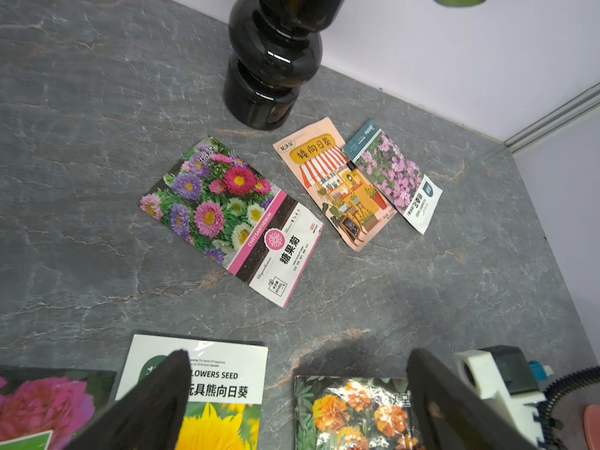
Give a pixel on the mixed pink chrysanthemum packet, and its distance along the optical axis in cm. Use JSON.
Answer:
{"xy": [231, 218], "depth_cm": 27.3}

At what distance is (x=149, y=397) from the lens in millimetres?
76

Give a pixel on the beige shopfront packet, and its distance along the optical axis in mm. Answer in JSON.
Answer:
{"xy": [336, 186], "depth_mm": 347}

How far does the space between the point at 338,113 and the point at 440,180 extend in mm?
220

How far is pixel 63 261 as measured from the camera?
200 millimetres

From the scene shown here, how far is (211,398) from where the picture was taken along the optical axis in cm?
20.9

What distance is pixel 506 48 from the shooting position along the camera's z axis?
1.510 ft

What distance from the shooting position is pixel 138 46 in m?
0.300

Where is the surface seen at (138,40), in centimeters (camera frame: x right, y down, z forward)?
(-19.8, -21.2, 30.3)

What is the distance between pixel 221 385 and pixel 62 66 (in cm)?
33.5

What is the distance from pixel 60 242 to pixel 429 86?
62.0 cm

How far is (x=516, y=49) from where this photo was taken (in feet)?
1.521

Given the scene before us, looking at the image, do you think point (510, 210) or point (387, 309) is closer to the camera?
point (387, 309)

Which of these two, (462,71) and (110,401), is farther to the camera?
(462,71)

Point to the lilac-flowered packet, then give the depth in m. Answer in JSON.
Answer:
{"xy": [394, 175], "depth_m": 0.405}

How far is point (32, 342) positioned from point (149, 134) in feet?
0.638

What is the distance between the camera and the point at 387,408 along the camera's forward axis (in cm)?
24.8

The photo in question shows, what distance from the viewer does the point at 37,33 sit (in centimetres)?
25.4

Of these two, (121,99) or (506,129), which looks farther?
(506,129)

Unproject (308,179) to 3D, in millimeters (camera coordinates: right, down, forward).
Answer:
(10, -56, 332)
